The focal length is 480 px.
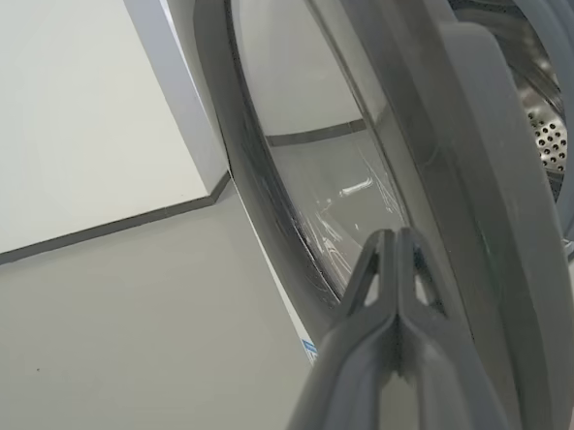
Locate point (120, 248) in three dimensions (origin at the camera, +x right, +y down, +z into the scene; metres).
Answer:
(-0.492, 0.094, 1.571)

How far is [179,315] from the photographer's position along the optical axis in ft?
3.599

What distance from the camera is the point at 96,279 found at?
1407 mm

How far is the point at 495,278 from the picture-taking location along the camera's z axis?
12.0 cm

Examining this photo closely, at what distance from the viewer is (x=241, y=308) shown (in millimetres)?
1036

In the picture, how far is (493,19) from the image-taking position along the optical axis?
26.1cm

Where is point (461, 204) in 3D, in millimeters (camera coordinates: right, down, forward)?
(44, -2, 117)

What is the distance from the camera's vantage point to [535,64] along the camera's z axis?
0.825 feet

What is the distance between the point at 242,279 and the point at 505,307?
3.436 ft

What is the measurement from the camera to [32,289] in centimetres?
146.8

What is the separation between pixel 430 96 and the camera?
11.3 cm

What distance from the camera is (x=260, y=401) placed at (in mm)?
792

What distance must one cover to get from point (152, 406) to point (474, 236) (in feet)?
2.822

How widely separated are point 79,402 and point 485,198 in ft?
3.251

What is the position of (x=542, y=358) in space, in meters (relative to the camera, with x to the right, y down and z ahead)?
(0.070, 0.040, 0.125)

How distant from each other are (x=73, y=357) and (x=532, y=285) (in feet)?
3.673

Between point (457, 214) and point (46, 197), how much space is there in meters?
1.679
